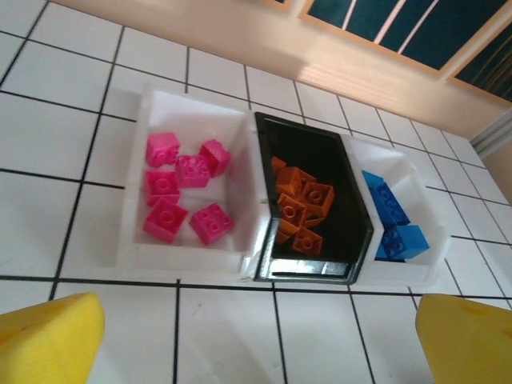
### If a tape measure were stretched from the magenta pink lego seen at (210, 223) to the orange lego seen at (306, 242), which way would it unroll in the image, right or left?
right

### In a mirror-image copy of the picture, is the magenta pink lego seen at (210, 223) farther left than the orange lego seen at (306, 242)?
no

